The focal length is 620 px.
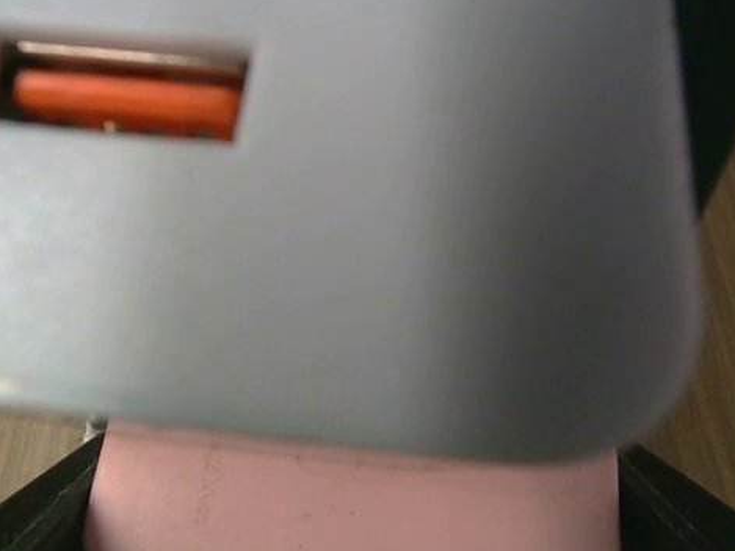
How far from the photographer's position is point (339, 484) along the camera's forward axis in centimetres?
7.3

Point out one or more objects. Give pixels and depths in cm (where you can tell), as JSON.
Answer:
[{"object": "plug", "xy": [318, 179]}, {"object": "pink socket block", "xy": [350, 523], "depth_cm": 7.3}]

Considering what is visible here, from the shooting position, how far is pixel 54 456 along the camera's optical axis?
15.4 cm

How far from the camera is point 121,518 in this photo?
0.074 m

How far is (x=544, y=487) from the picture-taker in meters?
0.072

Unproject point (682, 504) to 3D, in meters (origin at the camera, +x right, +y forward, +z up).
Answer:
(0.033, 0.066, -0.024)

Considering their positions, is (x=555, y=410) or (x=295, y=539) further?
(x=295, y=539)

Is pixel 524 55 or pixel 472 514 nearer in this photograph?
pixel 524 55

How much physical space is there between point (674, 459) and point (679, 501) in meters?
0.103

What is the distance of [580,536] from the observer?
0.072 m

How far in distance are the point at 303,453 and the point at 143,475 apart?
0.020m

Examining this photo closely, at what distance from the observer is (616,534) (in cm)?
7.4

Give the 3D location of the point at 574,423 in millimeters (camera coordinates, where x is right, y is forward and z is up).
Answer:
(9, 28, -7)

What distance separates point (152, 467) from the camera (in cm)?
7.5

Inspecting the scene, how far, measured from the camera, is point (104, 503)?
2.91 inches

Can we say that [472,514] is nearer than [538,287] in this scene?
No
